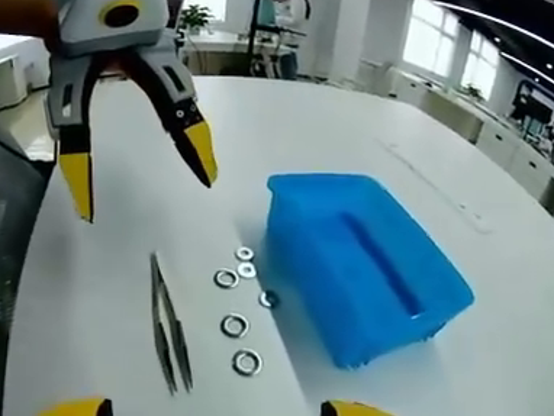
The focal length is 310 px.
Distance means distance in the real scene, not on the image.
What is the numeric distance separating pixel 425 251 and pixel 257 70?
2.412m

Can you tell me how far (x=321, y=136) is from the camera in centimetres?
53.8

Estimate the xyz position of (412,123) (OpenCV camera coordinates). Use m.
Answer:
(0.417, -0.268, 0.853)

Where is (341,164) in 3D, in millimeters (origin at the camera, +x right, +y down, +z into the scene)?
(98, -67, 456)

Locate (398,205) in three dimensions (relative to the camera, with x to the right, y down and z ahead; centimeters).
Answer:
(11.6, -0.7, 27.8)

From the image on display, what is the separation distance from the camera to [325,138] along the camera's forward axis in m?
0.537

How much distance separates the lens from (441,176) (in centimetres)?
54.3

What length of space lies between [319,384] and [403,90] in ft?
11.898

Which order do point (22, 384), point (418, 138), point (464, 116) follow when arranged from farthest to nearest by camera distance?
point (464, 116), point (418, 138), point (22, 384)

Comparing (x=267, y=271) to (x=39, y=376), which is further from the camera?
(x=267, y=271)

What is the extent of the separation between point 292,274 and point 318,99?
663mm

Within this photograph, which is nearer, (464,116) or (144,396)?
(144,396)

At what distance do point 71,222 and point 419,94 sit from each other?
336.3 centimetres

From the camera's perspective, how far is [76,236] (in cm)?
23.4

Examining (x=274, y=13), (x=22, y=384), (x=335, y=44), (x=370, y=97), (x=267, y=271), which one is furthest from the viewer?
(x=335, y=44)

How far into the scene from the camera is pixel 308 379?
0.175 m

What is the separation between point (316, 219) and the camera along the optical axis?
0.311 m

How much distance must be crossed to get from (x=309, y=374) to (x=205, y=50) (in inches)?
94.53

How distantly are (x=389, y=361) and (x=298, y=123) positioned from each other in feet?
1.533

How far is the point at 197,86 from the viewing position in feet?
2.383

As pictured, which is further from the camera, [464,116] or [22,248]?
[464,116]

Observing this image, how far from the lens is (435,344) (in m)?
0.219

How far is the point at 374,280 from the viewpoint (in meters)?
0.261
